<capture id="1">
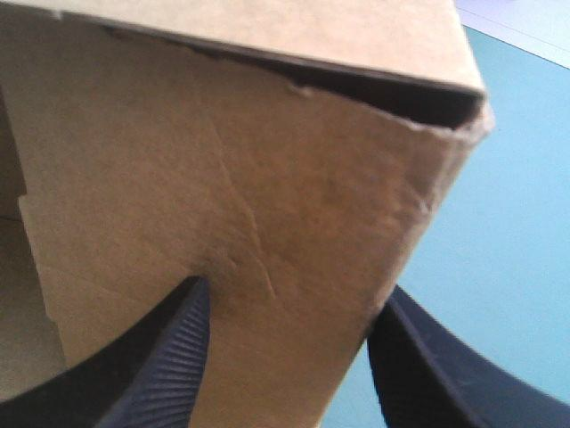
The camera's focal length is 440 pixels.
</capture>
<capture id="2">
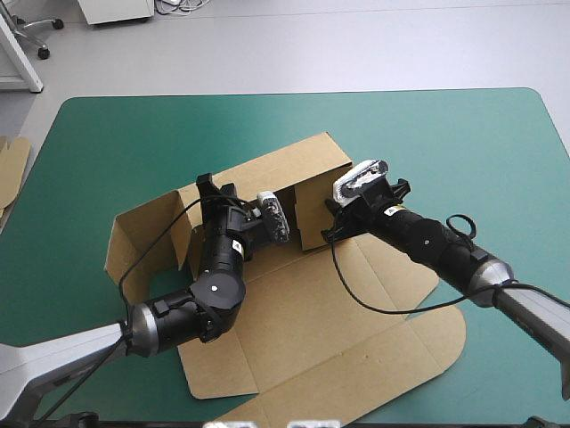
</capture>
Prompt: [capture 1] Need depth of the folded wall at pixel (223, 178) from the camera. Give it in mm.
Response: About 95 millimetres from the camera.

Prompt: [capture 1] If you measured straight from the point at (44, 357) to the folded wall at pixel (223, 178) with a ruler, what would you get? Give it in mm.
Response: Around 194 millimetres.

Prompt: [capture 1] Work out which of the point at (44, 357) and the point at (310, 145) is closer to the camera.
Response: Pretty sure it's the point at (310, 145).

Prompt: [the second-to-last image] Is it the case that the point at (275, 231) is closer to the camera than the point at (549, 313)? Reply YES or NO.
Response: YES

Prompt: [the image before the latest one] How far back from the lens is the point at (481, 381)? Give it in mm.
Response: Roughly 73 millimetres.

